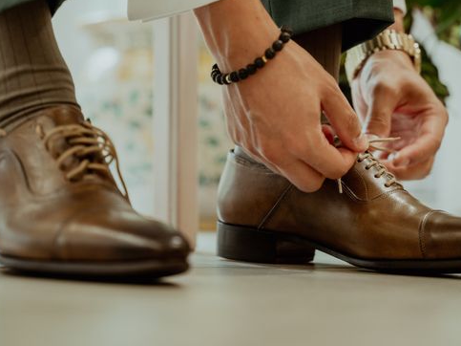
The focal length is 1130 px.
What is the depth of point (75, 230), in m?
0.93
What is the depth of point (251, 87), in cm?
108.9
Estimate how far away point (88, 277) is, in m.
0.95
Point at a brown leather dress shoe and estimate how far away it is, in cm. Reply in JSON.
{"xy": [57, 205], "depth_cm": 95.8}
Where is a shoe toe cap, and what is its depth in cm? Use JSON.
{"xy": [119, 238], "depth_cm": 90.5}
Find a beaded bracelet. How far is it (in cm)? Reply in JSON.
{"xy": [252, 64], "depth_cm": 108.2}
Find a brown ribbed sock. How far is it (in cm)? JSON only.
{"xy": [17, 66], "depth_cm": 104.6}
